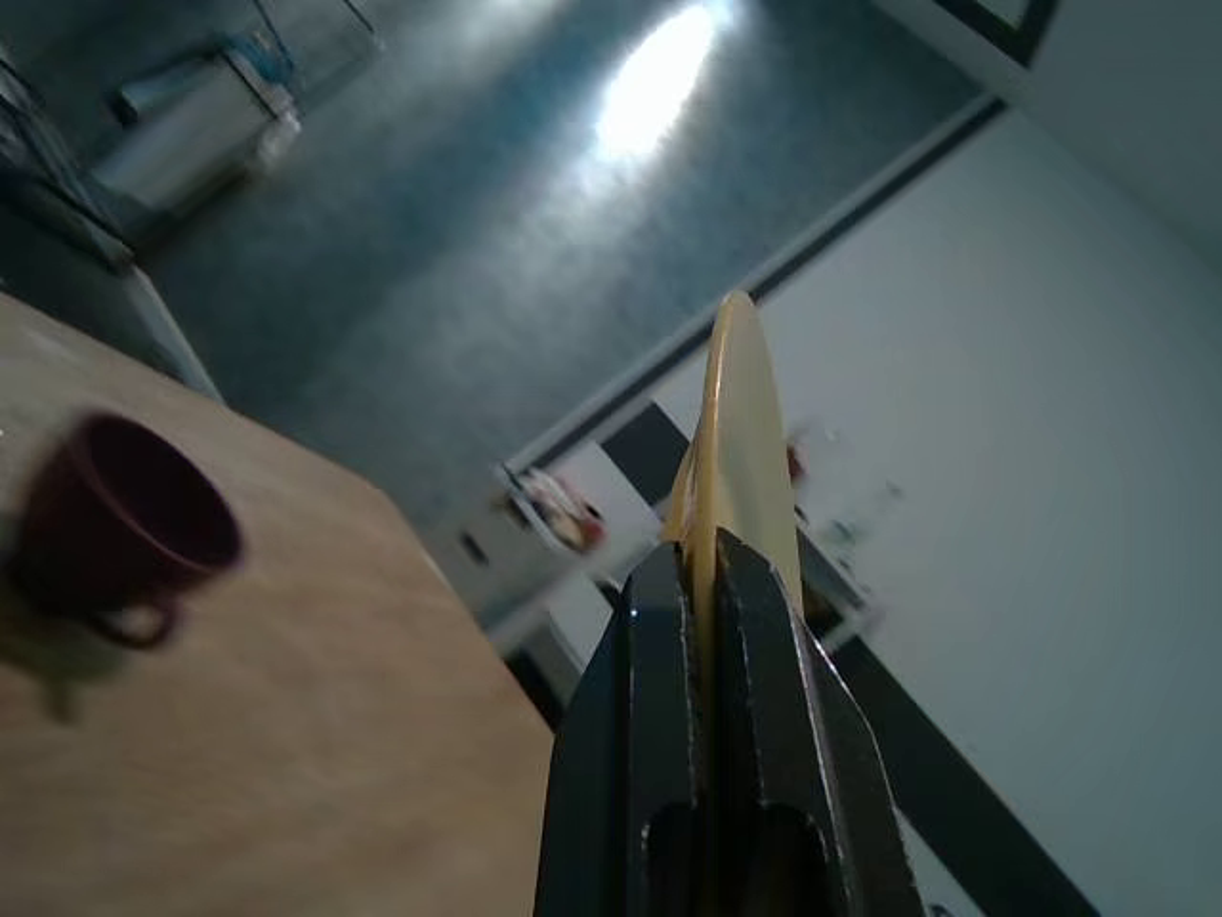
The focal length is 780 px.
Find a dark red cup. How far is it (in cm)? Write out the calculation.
Position in the image: (117, 528)
Edges: (48, 608), (187, 461)
Span in the image = sqrt((187 - 48)^2 + (608 - 461)^2) = 202 px
Real span ≈ 8.9 cm
Distance from the camera = focal length * real span / span in the image = 780 * 8.9 / 202 = 34.4 cm
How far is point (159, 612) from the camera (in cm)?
40.3
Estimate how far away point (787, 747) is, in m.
0.067
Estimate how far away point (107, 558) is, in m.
0.321
